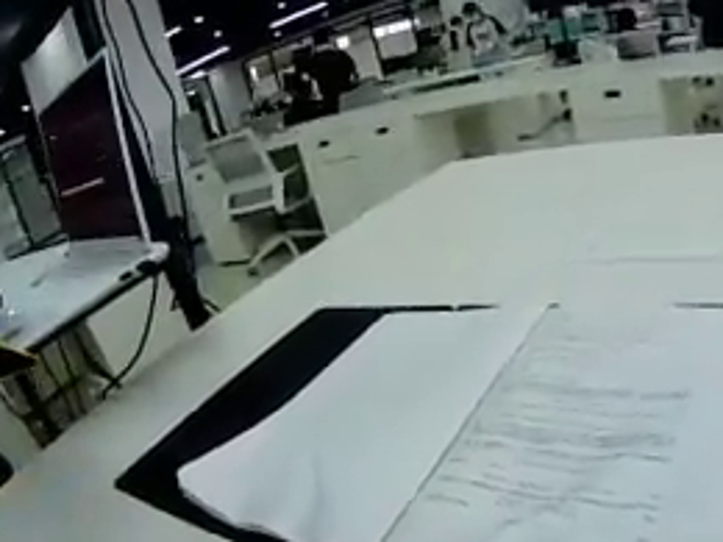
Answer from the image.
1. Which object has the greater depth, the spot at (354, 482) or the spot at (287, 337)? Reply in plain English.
In terms of distance to the camera, between the spot at (354, 482) and the spot at (287, 337) the larger belongs to the spot at (287, 337).
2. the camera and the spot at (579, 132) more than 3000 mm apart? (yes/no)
No
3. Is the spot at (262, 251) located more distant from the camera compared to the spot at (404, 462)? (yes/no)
Yes
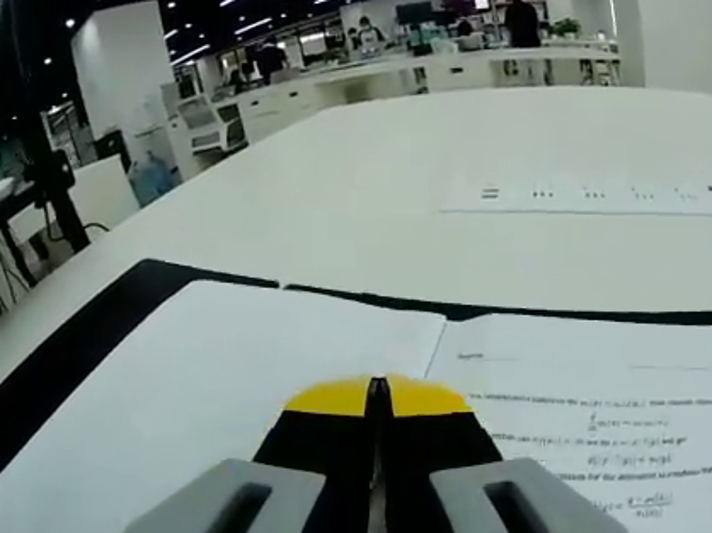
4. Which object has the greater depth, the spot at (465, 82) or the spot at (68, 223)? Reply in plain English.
In terms of distance to the camera, between the spot at (465, 82) and the spot at (68, 223) the larger belongs to the spot at (465, 82).
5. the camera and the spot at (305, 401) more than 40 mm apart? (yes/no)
Yes
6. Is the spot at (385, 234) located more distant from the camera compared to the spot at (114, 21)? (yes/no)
No
